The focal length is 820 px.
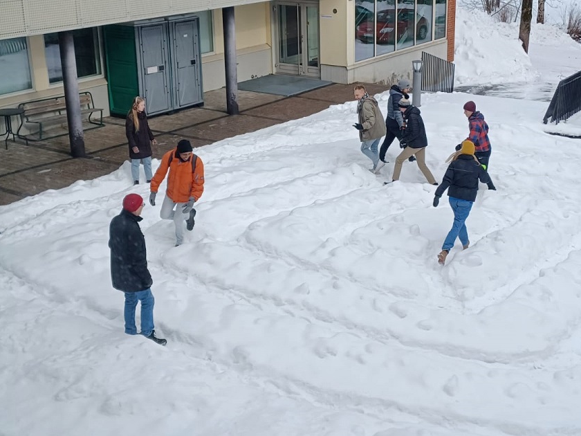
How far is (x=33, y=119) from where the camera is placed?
16731mm

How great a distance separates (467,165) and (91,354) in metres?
5.08

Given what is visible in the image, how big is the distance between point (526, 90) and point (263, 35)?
8.39 m

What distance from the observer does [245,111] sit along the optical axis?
62.4 ft

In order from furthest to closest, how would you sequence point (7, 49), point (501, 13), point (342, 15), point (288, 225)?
point (501, 13) > point (342, 15) > point (7, 49) > point (288, 225)

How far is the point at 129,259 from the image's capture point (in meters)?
8.32

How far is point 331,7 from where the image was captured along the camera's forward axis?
855 inches

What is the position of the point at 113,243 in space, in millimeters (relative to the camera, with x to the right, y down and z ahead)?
(-1784, 262, 8334)

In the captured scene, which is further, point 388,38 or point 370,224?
point 388,38

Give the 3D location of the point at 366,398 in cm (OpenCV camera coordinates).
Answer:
(75, 176, 794)

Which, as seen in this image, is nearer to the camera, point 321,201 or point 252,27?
point 321,201

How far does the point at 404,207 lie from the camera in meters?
12.4

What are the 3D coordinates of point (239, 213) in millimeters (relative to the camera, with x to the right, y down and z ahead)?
(-739, -66, 11944)

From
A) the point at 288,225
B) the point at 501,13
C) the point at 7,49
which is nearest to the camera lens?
the point at 288,225

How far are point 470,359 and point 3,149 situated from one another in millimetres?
10804

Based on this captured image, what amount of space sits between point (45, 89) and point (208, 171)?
17.6ft

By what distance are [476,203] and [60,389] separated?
283 inches

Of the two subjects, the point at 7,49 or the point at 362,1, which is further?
the point at 362,1

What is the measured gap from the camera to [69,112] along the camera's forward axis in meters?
15.3

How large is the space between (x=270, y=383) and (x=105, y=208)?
520 centimetres

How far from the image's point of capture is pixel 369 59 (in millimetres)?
22837

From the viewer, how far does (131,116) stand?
12.8 metres

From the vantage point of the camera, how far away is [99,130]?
1752cm
